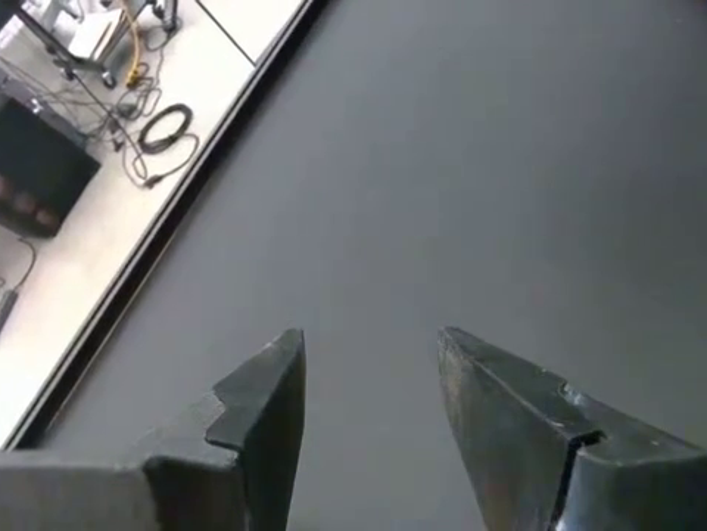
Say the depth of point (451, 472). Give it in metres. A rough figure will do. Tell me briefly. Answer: The camera is separated from point (451, 472) by 0.29 metres.
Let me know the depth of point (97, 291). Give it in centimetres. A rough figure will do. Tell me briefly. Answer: Along the camera's viewing axis, point (97, 291) is 191 centimetres out.
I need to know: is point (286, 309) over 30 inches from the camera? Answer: no
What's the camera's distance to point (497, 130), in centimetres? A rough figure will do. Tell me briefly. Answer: In this image, the depth of point (497, 130) is roughly 39 centimetres.
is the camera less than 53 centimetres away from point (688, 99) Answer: yes
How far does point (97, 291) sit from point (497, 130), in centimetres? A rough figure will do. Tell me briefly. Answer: Point (497, 130) and point (97, 291) are 194 centimetres apart.
